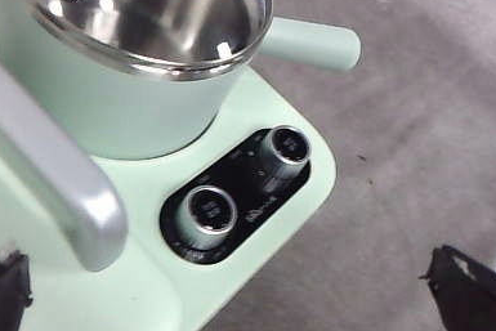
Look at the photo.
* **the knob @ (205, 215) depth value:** 0.338 meters
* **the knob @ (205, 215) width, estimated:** 0.033 meters
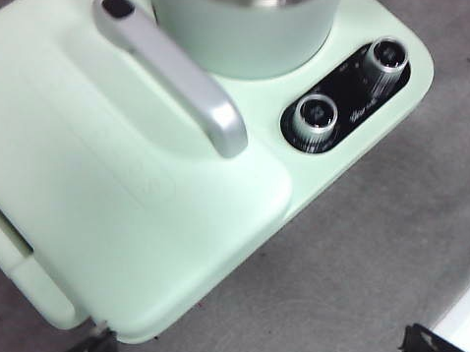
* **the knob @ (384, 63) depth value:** 0.364 meters
